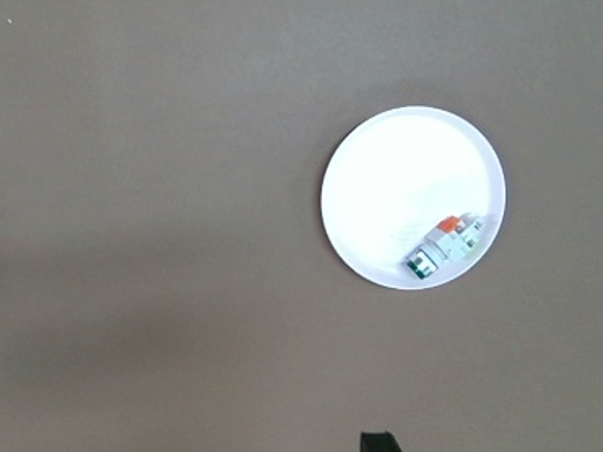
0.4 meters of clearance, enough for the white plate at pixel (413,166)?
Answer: yes
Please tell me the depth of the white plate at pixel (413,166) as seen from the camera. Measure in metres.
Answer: 0.637 meters
